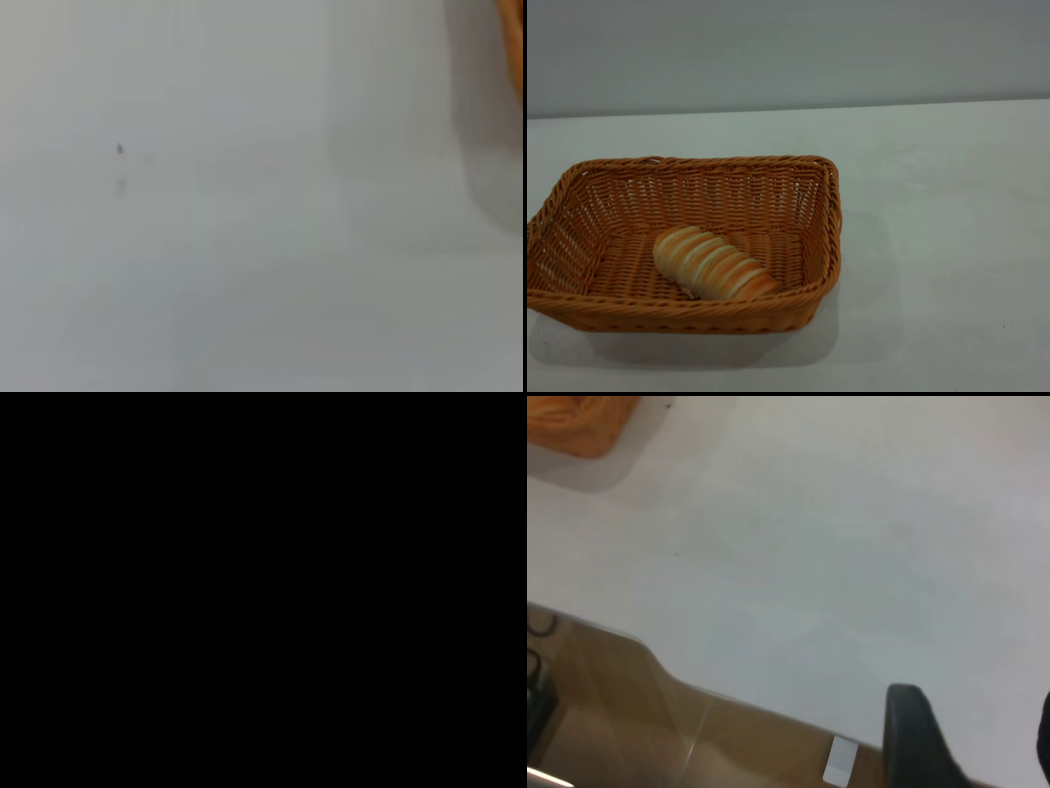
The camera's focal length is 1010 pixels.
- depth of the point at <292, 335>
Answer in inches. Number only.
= 18.5
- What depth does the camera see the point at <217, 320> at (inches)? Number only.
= 18.8
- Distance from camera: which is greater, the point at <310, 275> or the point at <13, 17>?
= point at <13, 17>
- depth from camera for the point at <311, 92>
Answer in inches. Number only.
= 21.1
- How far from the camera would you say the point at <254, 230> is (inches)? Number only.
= 19.6
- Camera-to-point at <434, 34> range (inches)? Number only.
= 21.6
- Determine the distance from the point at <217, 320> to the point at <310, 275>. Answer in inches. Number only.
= 1.9
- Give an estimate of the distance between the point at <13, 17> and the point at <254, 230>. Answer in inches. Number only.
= 7.5
